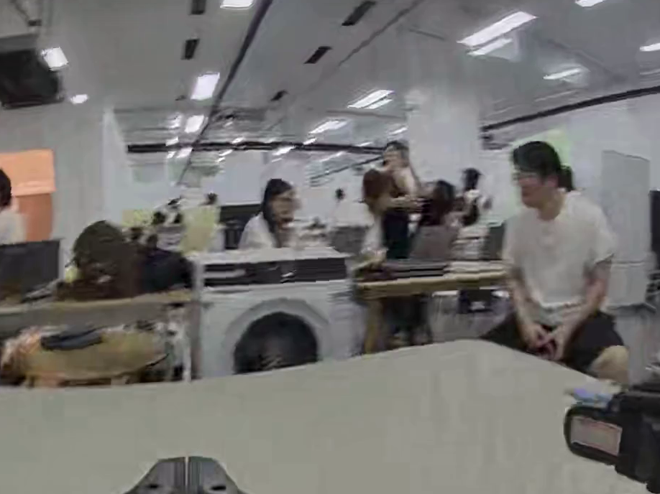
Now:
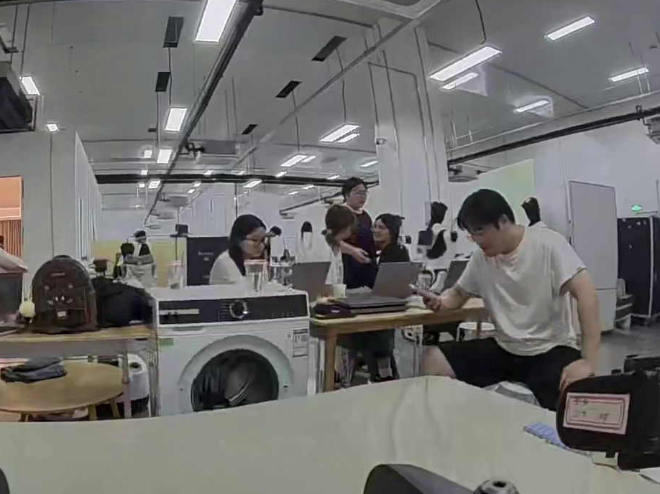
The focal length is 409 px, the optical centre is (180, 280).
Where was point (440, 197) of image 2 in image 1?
[473, 164]
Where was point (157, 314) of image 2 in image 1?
[199, 278]
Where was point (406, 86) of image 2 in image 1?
[438, 51]
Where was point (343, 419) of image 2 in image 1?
[388, 382]
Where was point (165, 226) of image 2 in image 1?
[194, 195]
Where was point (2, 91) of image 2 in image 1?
[28, 64]
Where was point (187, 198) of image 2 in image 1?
[216, 166]
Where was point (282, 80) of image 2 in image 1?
[312, 45]
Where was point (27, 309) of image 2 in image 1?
[68, 276]
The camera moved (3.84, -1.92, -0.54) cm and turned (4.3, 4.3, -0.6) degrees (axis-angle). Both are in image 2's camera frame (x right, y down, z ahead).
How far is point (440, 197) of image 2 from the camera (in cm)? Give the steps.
Match in image 1: (473, 164)
Lens distortion: too large to triangulate
Estimated depth ≈ 593.3 cm
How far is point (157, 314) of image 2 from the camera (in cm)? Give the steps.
Match in image 1: (199, 278)
Lens distortion: small
Corrected for the turn = (199, 278) rotated by (-4.3, -4.3, 0.6) degrees = (168, 309)
Disparity in x = 168 - 157 = 11 px
Pixels from centre = 168 - 180 = -12 px
Depth = (focal length * move right - pixels from centre * move ahead) / disparity = (409 * 3.84 - (-12) * (-0.54)) / 11 = (1570.56 - 6.48) / 11 = 1564.08 / 11 = 142.2 cm
